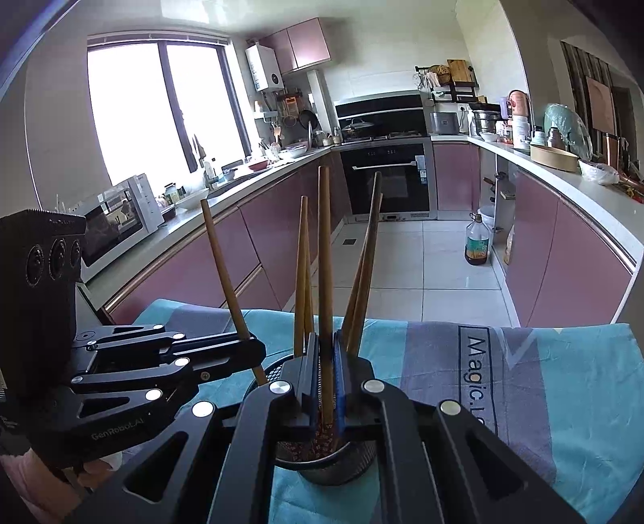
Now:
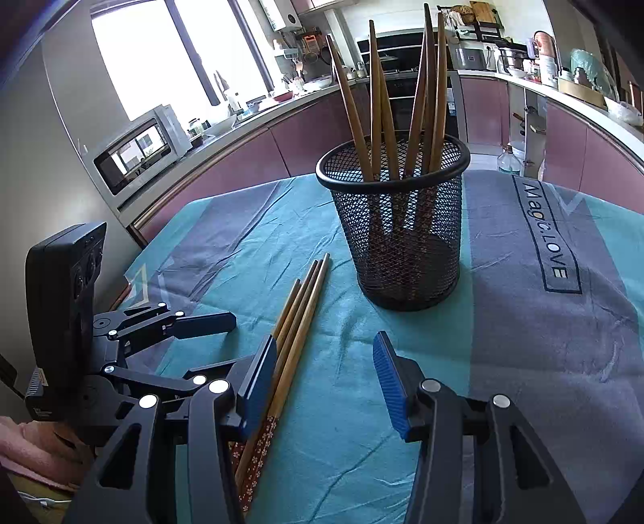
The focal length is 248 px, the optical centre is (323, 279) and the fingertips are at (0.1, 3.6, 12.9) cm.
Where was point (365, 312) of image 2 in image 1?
[293, 481]
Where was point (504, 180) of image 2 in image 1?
[449, 335]
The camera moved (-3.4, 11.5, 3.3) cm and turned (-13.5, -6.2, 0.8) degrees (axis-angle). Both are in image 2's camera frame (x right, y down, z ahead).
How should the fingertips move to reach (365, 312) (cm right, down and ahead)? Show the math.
Same point in image 1: (293, 481)
Lens distortion: too large to triangulate
Depth by eye ≈ 17.4 cm
Right of the camera = (x − centre x) × depth / focal length = (365 − 323) × 17.4 / 248 = 2.9 cm
Down from the camera = (y − centre y) × depth / focal length = (312 − 279) × 17.4 / 248 = 2.3 cm
From the fingertips = (right, down, depth) − fingertips = (2.9, 2.3, 17.4) − (0.1, 3.6, 12.9) = (2.8, -1.3, 4.5) cm
Between the fingers? no
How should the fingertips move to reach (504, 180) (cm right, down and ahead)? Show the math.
Same point in image 1: (449, 335)
Lens distortion: too large to triangulate
Depth by eye ≈ 20.9 cm
Right of the camera ≈ 20.6 cm
Down from the camera ≈ -11.2 cm
From the fingertips = (right, down, depth) − fingertips = (20.6, -11.2, 20.9) − (0.1, 3.6, 12.9) = (20.5, -14.8, 8.0) cm
Between the fingers? no
